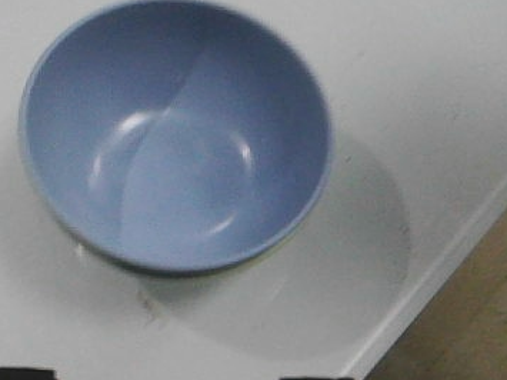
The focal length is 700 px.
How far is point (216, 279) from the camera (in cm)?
35.1
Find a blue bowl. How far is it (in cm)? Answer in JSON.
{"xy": [177, 127], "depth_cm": 36.1}
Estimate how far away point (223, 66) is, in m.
0.345
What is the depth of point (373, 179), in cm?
36.5
